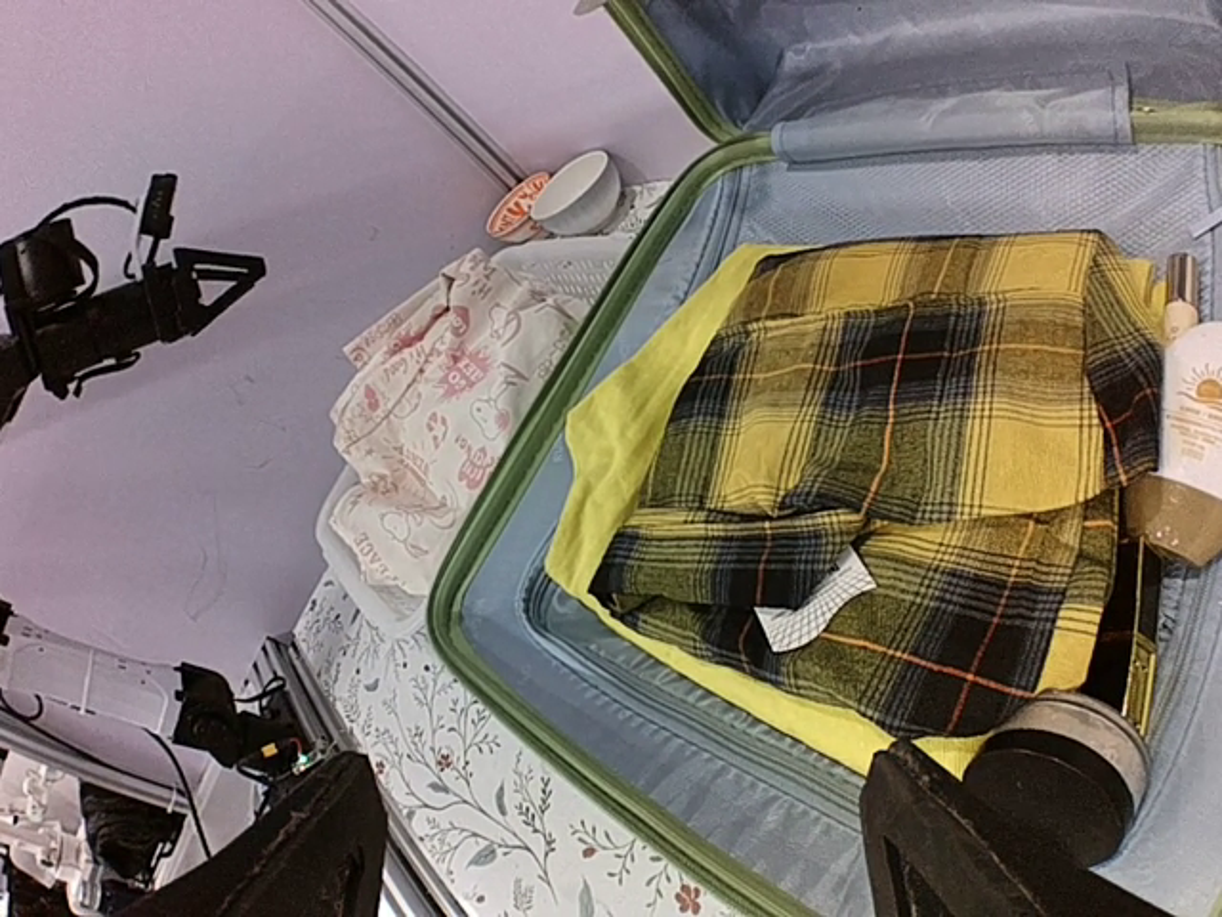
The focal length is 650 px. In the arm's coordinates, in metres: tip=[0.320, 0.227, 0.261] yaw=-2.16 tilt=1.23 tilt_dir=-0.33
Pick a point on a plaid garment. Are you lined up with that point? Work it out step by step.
Plaid garment: at (917, 476)
Spot straight below the gripper: (867, 828)
Error right in the picture ≈ 0.046 m
Error up in the picture ≈ 0.126 m
Picture right, in the arm's axes = (cos(yaw), sin(yaw)) = (cos(-2.16), sin(-2.16)) = (-0.556, -0.831)
Picture up, in the arm's axes = (-sin(yaw), cos(yaw)) = (0.831, -0.556)
Move = error right × picture right + error up × picture up = 0.046 × (-0.556, -0.831) + 0.126 × (0.831, -0.556) = (0.079, -0.108) m
Goal = tip + move = (0.320, 0.227) + (0.079, -0.108) = (0.399, 0.119) m
Length of the move = √(0.079² + (-0.108)²) = 0.134 m
Lined up (within 0.02 m)? 0.134 ≥ 0.02, so no
